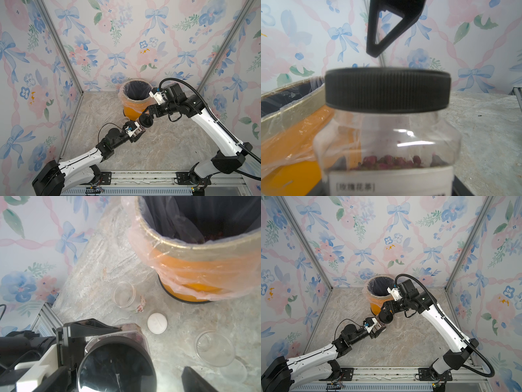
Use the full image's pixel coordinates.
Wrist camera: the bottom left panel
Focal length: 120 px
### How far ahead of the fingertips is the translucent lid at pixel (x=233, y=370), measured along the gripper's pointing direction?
145 mm.

